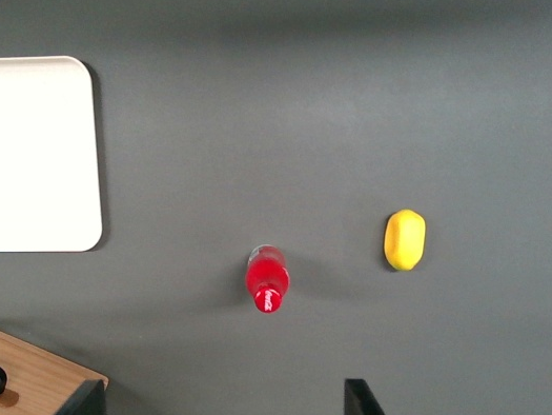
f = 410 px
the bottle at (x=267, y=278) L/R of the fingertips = right
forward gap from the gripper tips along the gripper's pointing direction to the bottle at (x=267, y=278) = 300mm
